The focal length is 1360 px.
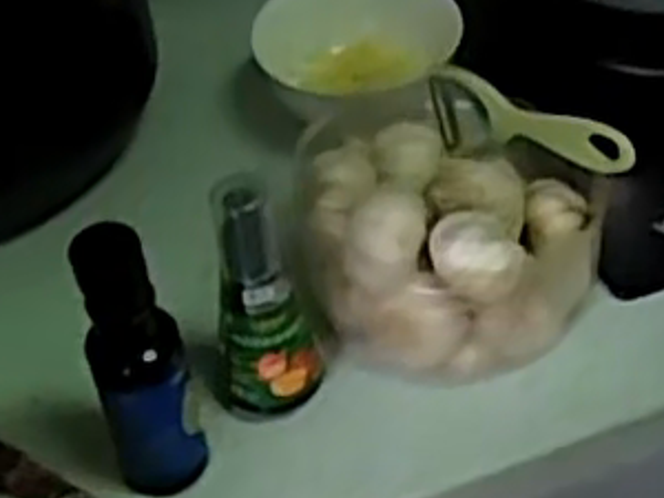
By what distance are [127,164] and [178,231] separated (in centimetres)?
6.4

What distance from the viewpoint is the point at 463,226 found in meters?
0.667

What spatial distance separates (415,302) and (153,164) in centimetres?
23.9

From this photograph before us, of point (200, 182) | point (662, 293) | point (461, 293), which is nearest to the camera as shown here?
point (461, 293)

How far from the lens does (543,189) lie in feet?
2.416

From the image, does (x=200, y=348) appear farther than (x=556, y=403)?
Yes

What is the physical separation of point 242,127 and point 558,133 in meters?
0.233

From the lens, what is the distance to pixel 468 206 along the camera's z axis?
2.271 feet

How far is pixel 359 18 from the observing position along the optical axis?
859 millimetres

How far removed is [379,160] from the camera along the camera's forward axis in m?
0.734

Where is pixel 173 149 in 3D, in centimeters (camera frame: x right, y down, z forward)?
(-9.8, -6.2, 84.6)

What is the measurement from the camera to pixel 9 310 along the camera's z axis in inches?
30.37

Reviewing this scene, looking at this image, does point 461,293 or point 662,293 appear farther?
point 662,293

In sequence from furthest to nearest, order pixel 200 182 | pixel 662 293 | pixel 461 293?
pixel 200 182, pixel 662 293, pixel 461 293

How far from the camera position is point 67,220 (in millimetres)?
817

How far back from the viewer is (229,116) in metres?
0.860

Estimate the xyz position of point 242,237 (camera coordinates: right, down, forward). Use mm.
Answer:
(-41, -5, 631)

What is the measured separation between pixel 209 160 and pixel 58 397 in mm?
189

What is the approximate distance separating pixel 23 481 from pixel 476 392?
0.758ft

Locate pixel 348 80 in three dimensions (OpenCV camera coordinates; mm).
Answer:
(10, -106, 855)

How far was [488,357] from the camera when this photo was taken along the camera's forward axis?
0.701 meters

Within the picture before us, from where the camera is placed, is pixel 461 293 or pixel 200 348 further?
pixel 200 348

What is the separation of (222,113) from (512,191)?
229 millimetres
